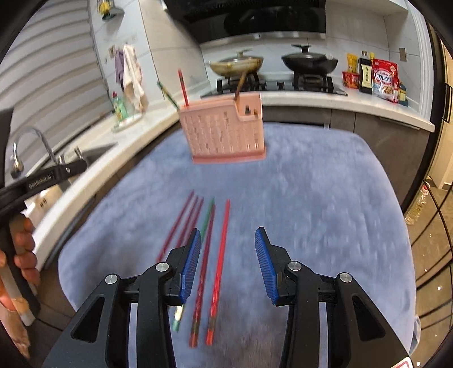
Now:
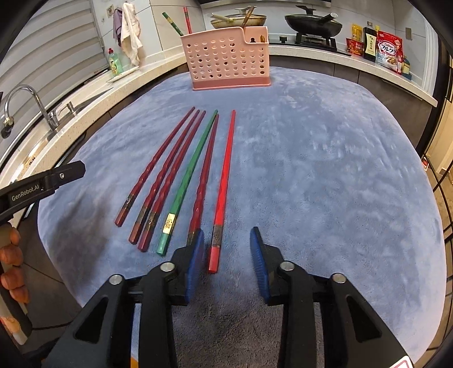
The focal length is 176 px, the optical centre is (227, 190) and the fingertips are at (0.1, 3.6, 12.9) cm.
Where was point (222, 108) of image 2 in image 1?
[219, 195]
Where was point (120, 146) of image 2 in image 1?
[131, 228]
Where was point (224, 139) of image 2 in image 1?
[219, 236]
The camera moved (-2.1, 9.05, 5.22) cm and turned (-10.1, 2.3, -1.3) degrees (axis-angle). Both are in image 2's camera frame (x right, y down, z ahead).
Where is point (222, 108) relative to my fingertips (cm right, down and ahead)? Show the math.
Same point in image 1: (219, 195)
Lens distortion: too large to triangulate
Estimated depth: about 27.9 cm
Right of the camera: about -0.8 cm
Down from the camera: about -14.1 cm
From the fingertips = (right, down, depth) - fingertips = (-0.8, -14.1, 27.9) - (0.1, 3.6, 12.9) = (-0.9, -17.7, 15.0) cm
Between the fingers? no
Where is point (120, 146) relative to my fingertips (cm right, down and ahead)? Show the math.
Same point in image 1: (131, 228)
Lens distortion: too large to triangulate
Estimated depth: about 25.6 cm
Right of the camera: about -18.5 cm
Down from the camera: about -7.5 cm
From the fingertips = (right, down, depth) - fingertips = (-18.5, -7.5, 25.6) - (0.1, 3.6, 12.9) = (-18.6, -11.1, 12.7) cm
Between the fingers? no
